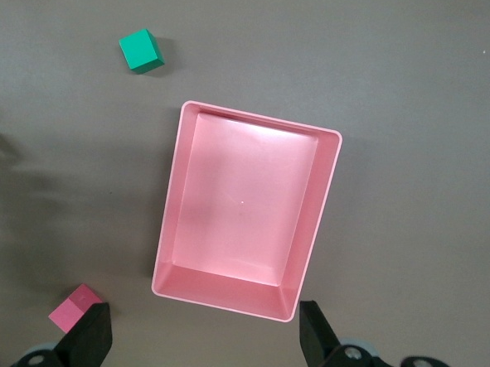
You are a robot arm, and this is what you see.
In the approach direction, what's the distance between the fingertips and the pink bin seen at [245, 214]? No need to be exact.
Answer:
436 mm.
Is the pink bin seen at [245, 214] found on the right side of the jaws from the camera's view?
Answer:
Yes.
